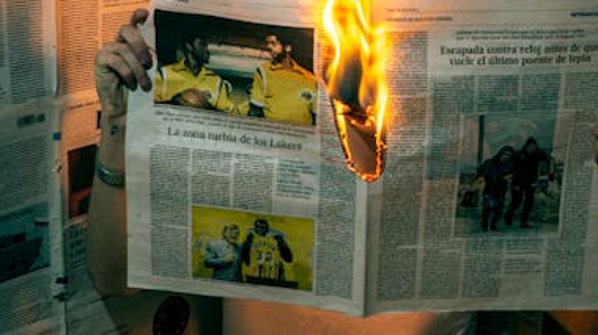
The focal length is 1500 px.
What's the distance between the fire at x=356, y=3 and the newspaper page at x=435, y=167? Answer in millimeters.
225 millimeters
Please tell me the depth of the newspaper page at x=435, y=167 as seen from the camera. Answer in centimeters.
178.5 centimeters
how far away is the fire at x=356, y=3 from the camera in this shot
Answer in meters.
1.713 meters
